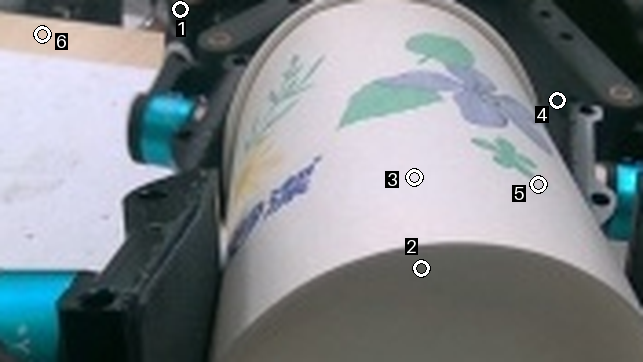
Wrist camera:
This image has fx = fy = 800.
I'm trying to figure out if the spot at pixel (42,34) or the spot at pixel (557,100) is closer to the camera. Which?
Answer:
spot at pixel (557,100)
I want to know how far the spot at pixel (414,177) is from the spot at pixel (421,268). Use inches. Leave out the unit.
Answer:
0.5
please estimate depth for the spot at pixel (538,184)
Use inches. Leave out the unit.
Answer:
3.6
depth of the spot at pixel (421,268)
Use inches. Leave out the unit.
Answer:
3.1
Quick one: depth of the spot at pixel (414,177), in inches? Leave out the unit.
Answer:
3.4
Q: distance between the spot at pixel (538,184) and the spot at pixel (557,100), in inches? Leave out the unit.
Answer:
3.7
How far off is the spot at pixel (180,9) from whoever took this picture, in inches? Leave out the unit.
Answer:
8.0
